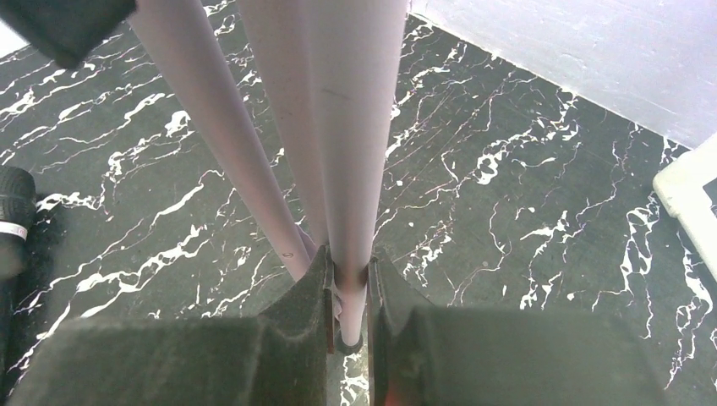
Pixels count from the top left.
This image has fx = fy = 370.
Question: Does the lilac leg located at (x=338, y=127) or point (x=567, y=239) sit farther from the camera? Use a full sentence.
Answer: Given the lilac leg located at (x=338, y=127) and point (x=567, y=239), the farther one from the lens is point (x=567, y=239).

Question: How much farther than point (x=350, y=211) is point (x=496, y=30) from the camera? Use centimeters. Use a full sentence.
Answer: Taking point (x=350, y=211) as the reference, point (x=496, y=30) is farther away by 36.7 cm.

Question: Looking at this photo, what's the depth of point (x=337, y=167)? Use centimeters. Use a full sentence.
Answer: The range from the camera to point (x=337, y=167) is 9.6 cm.

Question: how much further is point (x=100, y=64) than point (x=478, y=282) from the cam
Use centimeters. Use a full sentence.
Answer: Compared with point (x=478, y=282), point (x=100, y=64) is farther from the lens by 13.0 cm.

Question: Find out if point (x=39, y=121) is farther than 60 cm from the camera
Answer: Nope

